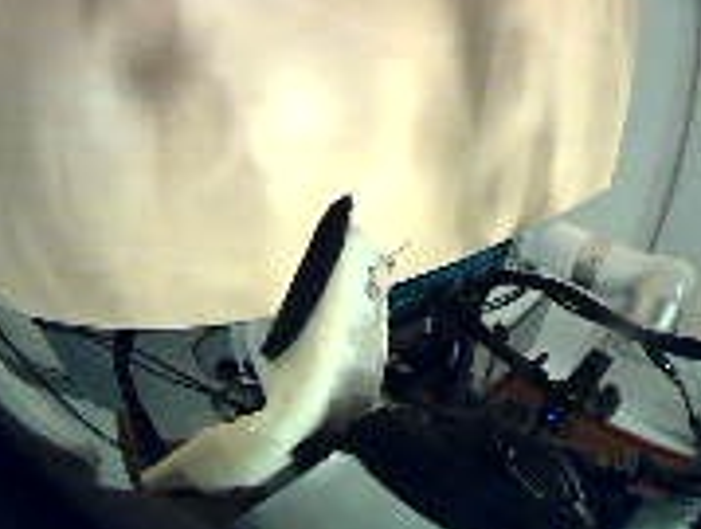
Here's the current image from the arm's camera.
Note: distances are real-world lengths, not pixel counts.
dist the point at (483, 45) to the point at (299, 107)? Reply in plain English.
In the real scene, the point at (483, 45) and the point at (299, 107) are separated by 19.1 cm, point to point.
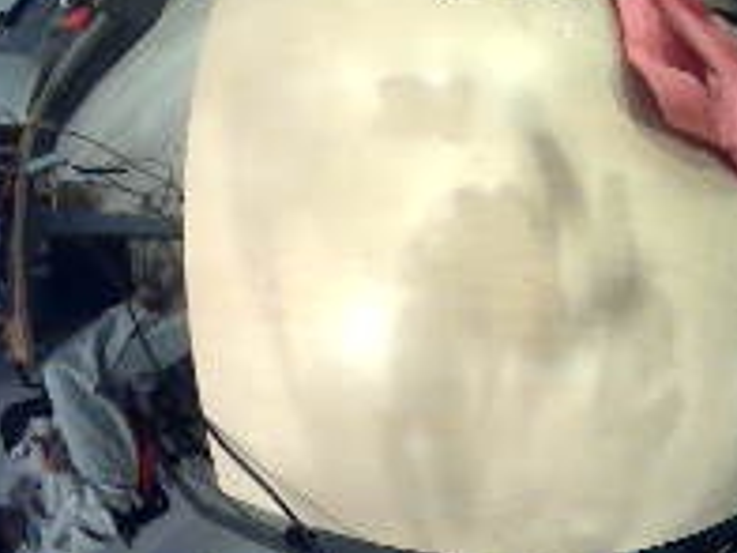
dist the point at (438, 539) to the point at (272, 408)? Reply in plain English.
In the real scene, the point at (438, 539) and the point at (272, 408) are separated by 18.5 cm, point to point.
